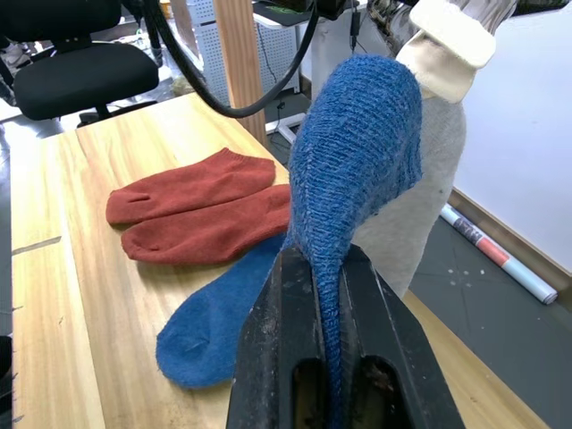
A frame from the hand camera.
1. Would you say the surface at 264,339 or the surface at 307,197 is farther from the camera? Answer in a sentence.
Of the surface at 264,339 and the surface at 307,197, the one sitting further away is the surface at 307,197.
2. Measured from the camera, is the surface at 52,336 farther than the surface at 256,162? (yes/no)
no
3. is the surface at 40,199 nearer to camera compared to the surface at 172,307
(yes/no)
no
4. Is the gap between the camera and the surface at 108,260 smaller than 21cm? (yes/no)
no
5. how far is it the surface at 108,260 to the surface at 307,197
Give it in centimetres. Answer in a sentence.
The distance of the surface at 108,260 from the surface at 307,197 is about 32.3cm.
